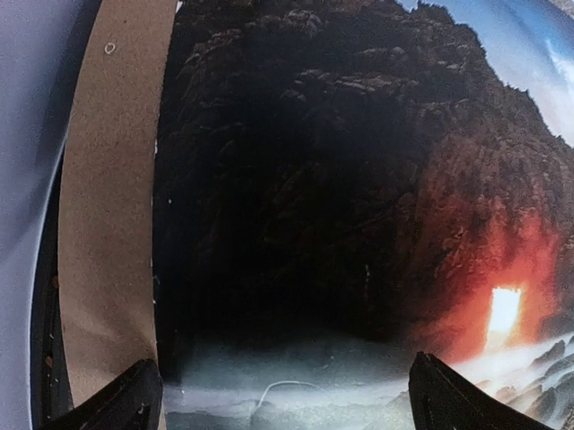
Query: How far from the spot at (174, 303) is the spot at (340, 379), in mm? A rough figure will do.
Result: 68
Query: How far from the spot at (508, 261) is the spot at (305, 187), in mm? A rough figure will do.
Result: 101
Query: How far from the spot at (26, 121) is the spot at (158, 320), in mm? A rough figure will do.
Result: 91
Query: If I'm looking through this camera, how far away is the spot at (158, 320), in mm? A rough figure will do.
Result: 95
